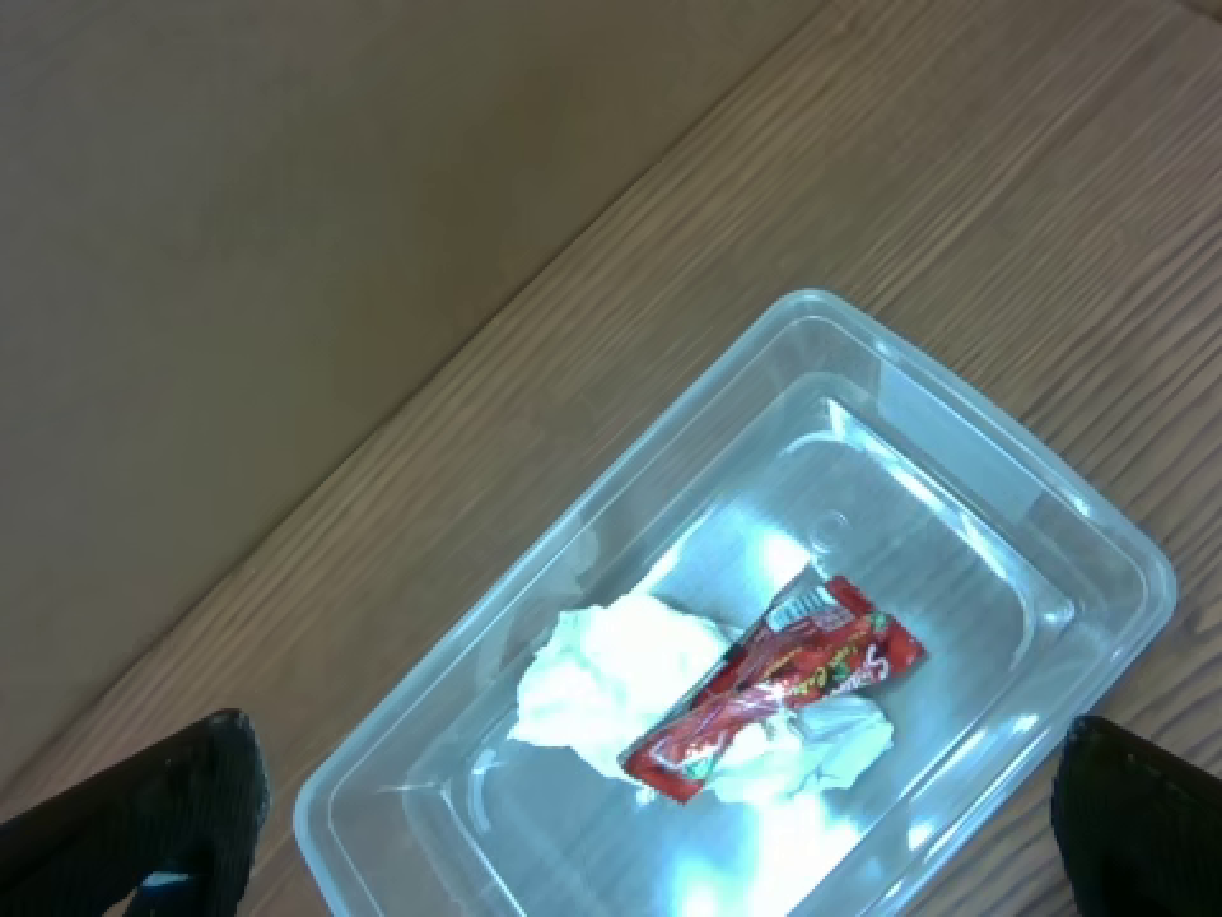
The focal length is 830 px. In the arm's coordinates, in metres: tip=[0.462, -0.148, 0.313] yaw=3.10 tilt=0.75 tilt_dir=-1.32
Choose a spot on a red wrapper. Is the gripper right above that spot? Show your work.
Red wrapper: at (823, 648)
Spot straight below the gripper: (824, 713)
Error right in the picture ≈ 0.001 m
Error up in the picture ≈ 0.027 m
Picture right, in the arm's axes = (cos(yaw), sin(yaw)) = (cos(3.10), sin(3.10)) = (-0.999, 0.042)
Picture up, in the arm's axes = (-sin(yaw), cos(yaw)) = (-0.042, -0.999)
Move = error right × picture right + error up × picture up = 0.001 × (-0.999, 0.042) + 0.027 × (-0.042, -0.999) = (-0.002, -0.027) m
Goal = tip + move = (0.462, -0.148) + (-0.002, -0.027) = (0.460, -0.175) m
Distance to move = √((-0.002)² + (-0.027)²) = 0.027 m
Lined up (within 0.02 m)? 0.027 ≥ 0.02, so no
